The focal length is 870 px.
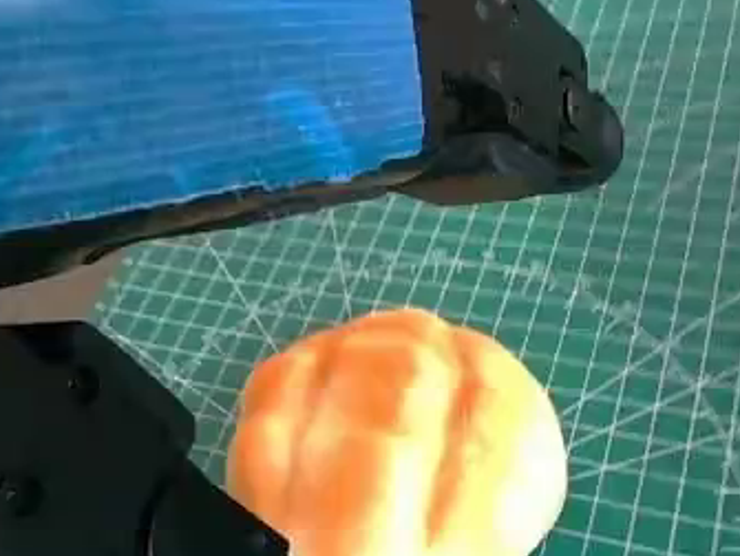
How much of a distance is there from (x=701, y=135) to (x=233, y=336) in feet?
0.530

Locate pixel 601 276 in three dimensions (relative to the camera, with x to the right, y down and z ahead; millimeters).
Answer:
(68, 0, 250)

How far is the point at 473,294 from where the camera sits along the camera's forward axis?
10.16 inches

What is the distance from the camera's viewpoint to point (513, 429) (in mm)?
189

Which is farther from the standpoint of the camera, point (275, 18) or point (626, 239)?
point (626, 239)

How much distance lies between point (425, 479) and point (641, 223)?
12.0cm

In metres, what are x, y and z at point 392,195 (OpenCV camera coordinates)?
(0.008, -0.027, 0.292)

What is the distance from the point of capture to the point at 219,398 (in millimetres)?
257

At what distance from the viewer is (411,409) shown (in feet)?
0.616

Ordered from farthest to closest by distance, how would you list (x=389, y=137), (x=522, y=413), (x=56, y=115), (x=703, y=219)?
(x=703, y=219) → (x=522, y=413) → (x=389, y=137) → (x=56, y=115)

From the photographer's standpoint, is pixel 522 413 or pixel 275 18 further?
pixel 522 413

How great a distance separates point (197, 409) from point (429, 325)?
85 millimetres

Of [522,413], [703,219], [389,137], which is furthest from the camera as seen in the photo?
[703,219]

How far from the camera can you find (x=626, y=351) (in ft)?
0.763

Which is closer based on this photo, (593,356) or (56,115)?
(56,115)

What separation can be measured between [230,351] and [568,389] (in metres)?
0.103

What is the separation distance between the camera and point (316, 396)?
196mm

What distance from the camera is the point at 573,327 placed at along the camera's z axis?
0.242 m

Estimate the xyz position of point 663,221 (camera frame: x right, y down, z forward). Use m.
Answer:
(0.088, -0.017, 0.257)

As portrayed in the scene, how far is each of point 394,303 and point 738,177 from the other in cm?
11.2

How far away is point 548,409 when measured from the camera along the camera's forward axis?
20.1cm

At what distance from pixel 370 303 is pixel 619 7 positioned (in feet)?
0.505

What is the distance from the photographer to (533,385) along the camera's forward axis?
202mm
